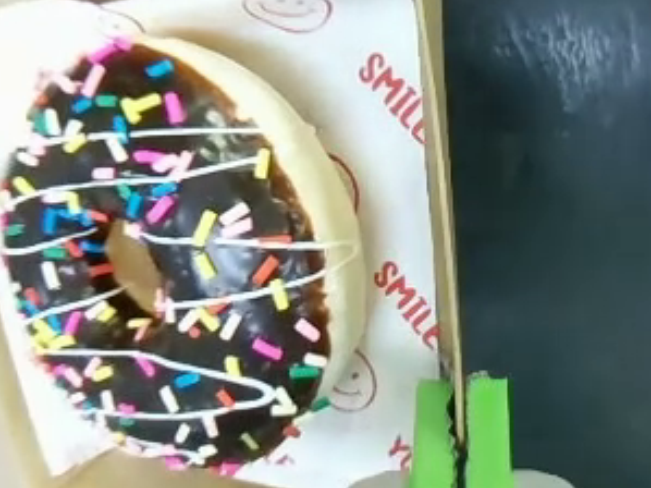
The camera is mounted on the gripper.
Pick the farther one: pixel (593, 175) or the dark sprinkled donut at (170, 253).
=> Pixel (593, 175).
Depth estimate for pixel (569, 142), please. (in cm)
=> 31.7 centimetres.
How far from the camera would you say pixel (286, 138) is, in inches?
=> 5.5 inches.
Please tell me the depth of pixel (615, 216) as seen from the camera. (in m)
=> 0.322 metres.
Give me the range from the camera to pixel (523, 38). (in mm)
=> 309 millimetres.
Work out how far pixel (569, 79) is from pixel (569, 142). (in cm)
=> 2.7 centimetres.
